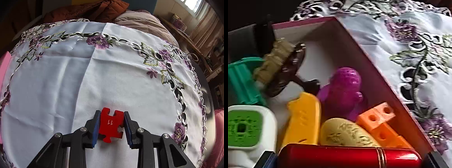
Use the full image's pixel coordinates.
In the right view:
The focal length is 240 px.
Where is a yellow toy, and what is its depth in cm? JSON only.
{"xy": [301, 120], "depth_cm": 20.9}
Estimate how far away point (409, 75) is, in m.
0.326
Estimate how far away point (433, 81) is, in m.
0.317
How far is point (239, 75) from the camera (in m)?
0.222
